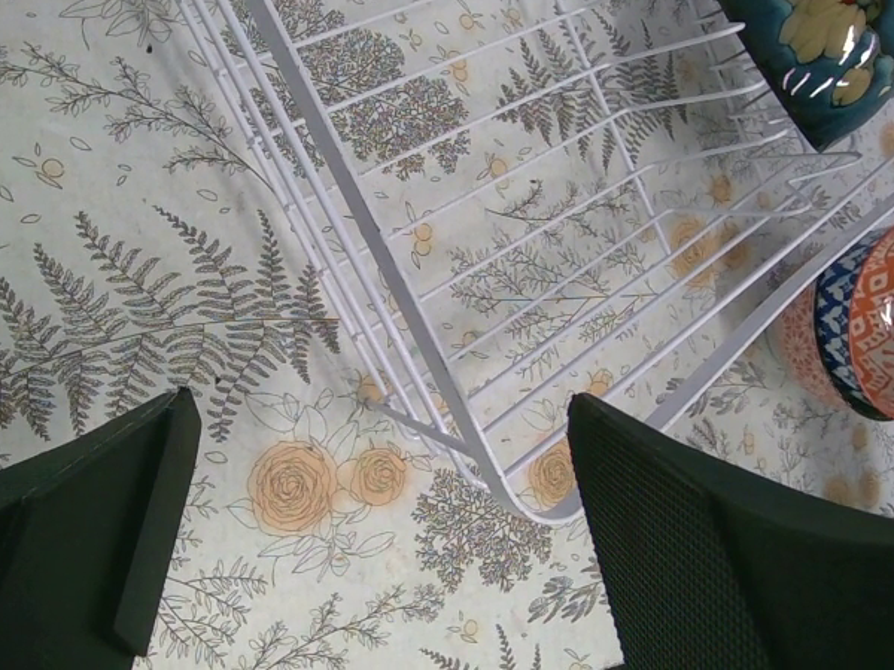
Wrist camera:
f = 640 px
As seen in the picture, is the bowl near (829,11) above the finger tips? Yes
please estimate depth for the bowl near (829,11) 0.305 m
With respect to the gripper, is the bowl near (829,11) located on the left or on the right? Right
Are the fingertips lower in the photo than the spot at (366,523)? No
